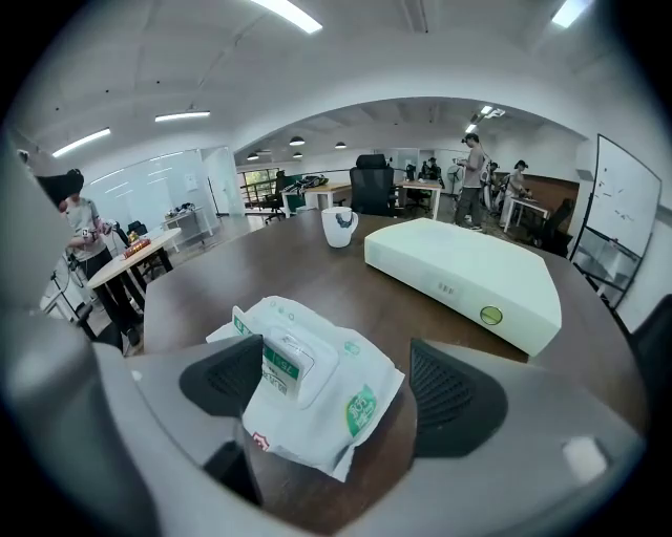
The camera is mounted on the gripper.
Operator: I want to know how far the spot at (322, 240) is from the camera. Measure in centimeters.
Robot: 47.4
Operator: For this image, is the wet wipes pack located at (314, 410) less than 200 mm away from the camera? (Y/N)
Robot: Y
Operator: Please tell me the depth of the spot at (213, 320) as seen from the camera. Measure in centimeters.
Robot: 22.2
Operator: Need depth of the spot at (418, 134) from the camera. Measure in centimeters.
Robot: 357.6
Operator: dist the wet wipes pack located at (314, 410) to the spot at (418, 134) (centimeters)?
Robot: 575.6
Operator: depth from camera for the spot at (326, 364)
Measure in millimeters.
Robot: 129
